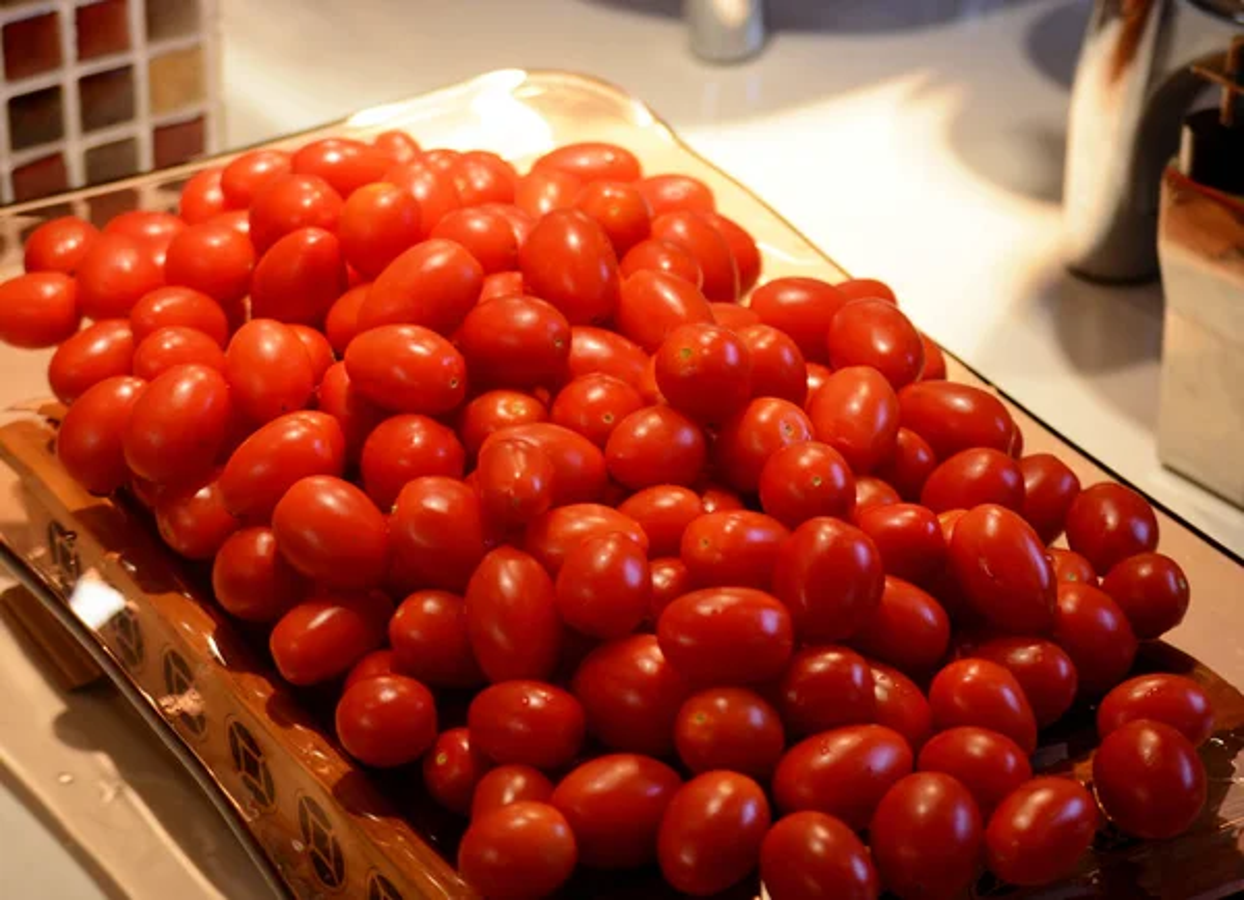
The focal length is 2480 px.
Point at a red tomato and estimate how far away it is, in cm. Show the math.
Position in the image: (726, 635)
Edges: (658, 631), (793, 639)
Size in the image = √((793 − 658)² + (639 − 631)²) = 135 px
Actual size ≈ 3.0 cm
Distance from the camera = focal length × actual size / size in the image = 2480 × 3.0 / 135 = 55.1 cm
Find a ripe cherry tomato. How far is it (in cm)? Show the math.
Position in the image: (616, 807)
Edges: (583, 863), (649, 757)
Size in the image = √((649 − 583)² + (863 − 757)²) = 125 px
Actual size ≈ 2.8 cm
Distance from the camera = focal length × actual size / size in the image = 2480 × 2.8 / 125 = 55.6 cm
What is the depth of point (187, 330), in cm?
64.8
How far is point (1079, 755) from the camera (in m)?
0.59
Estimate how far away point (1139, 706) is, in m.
0.58
